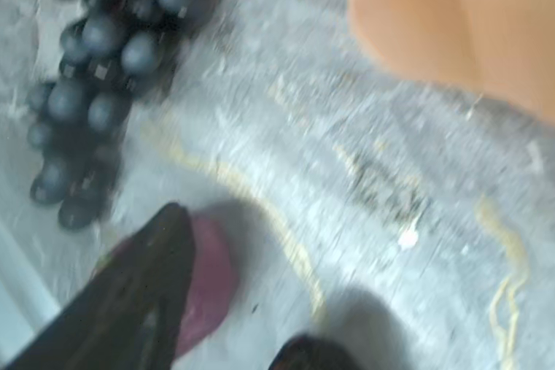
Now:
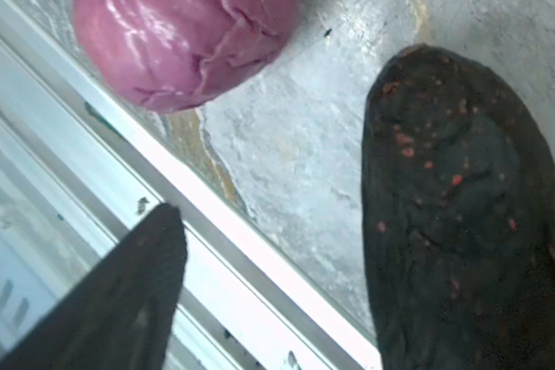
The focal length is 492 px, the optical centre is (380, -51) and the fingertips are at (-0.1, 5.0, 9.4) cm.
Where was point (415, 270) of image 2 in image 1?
out of view
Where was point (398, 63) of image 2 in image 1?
[289, 346]
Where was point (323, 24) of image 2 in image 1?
[252, 302]
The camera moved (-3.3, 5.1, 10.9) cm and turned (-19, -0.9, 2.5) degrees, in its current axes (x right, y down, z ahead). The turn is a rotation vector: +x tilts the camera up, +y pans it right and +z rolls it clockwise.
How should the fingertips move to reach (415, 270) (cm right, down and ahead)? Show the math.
Same point in image 1: out of view, so can't triangulate
Estimated depth ≈ 10.3 cm
Right of the camera ≈ 0.7 cm
Down from the camera ≈ 6.3 cm
From the fingertips = (right, down, depth) - fingertips = (0.7, 6.3, 10.3) - (-0.1, 5.0, 9.4) = (0.8, 1.3, 0.9) cm
Between the fingers? maybe
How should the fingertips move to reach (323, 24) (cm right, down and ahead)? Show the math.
Same point in image 1: (252, 302)
Lens distortion: small, but non-square pixels can throw off triangulation
Estimated depth ≈ 16.2 cm
Right of the camera ≈ -1.9 cm
Down from the camera ≈ 2.3 cm
From the fingertips = (right, down, depth) - fingertips = (-1.9, 2.3, 16.2) - (-0.1, 5.0, 9.4) = (-1.8, -2.7, 6.8) cm
Between the fingers? no
